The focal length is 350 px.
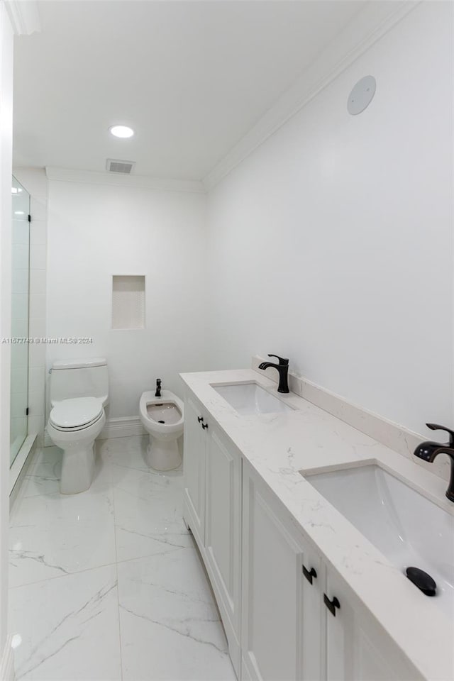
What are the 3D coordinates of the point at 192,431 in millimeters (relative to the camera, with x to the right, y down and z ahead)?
(-185, 491, 1875)

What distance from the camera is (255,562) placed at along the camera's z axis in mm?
1075

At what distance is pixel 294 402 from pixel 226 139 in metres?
1.81

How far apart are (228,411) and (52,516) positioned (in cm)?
149

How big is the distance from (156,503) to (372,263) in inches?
77.2

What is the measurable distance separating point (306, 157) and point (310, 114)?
0.19 m

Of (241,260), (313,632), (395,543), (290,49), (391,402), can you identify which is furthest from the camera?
(241,260)

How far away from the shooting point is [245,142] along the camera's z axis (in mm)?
2307

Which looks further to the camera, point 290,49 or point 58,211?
point 58,211

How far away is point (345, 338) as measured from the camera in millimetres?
1451

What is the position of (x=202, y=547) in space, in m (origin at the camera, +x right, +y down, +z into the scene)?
(-0.12, 0.99, 1.66)

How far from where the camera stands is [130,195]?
3.09m

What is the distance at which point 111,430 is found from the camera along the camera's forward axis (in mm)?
3230

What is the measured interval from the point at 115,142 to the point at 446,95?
2059mm

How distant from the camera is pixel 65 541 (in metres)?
1.92

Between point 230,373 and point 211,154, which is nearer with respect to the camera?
point 230,373

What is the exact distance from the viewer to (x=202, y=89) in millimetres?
1775

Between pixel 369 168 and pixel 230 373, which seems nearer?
pixel 369 168

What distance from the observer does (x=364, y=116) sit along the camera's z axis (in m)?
1.32

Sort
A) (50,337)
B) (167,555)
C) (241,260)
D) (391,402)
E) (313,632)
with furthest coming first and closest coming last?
(50,337) → (241,260) → (167,555) → (391,402) → (313,632)

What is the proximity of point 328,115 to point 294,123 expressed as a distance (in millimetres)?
310

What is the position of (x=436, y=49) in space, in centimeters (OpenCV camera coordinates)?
(63, -87, 104)

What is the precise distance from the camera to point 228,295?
2.77 meters
